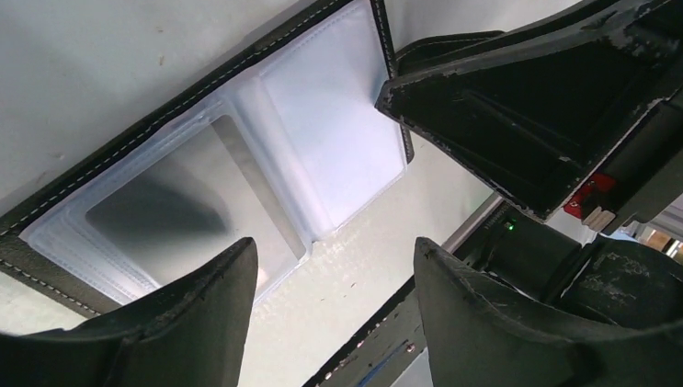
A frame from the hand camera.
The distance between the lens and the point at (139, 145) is 12.2 cm.
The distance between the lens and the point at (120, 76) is 11.2 cm.
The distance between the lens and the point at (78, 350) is 4.7 cm.
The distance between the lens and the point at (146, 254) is 13.7 cm.
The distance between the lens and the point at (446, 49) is 18.1 cm.
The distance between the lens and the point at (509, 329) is 6.5 cm.
